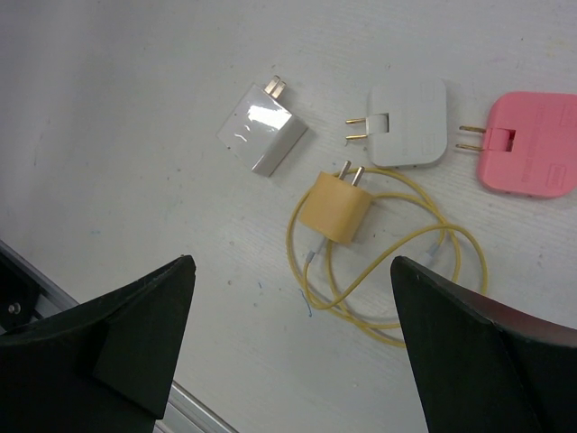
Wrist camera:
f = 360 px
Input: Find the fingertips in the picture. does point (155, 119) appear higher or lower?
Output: Point (155, 119) is higher in the picture.
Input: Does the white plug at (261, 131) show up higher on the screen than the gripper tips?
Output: Yes.
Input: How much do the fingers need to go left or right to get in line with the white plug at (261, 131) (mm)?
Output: Estimate: 26mm to the left.
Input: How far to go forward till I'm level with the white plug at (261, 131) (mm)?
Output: 154mm in the pointing direction.
